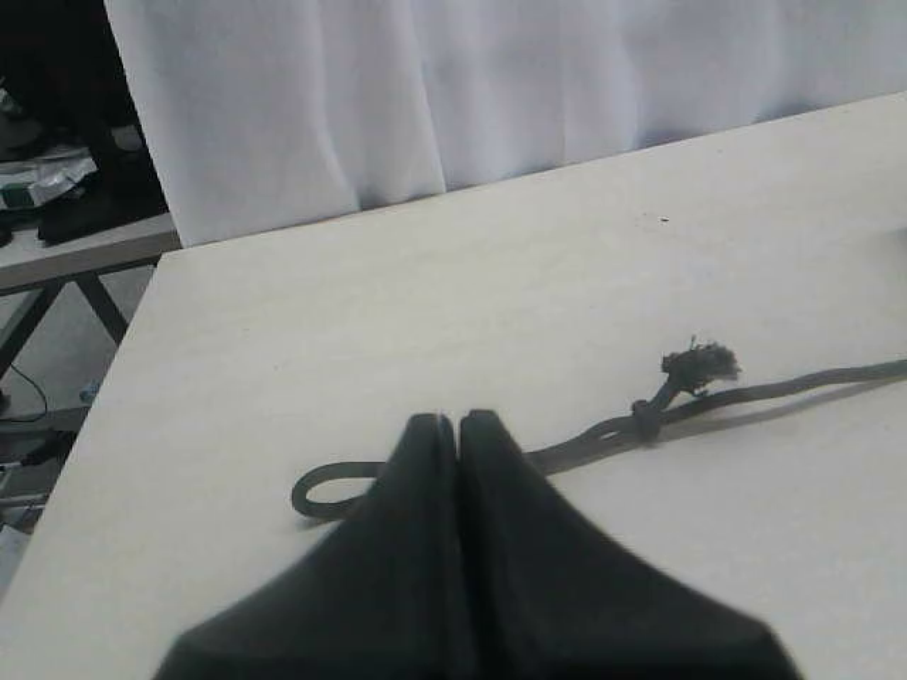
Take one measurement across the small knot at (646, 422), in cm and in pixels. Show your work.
Physical size: about 2.2 cm
Opposite edges: (646, 401), (646, 441)
Apparent size = 441 - 401 = 40 px
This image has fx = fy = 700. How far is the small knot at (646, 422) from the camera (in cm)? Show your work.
Distance from the camera = focal length * physical size / apparent size = 700 * 2.2 / 40 = 38.5 cm
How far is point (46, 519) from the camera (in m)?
0.404
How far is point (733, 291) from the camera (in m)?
0.460
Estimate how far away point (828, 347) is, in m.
0.399
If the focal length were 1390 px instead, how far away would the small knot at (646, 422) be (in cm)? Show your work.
Distance from the camera = focal length * physical size / apparent size = 1390 * 2.2 / 40 = 76.5 cm
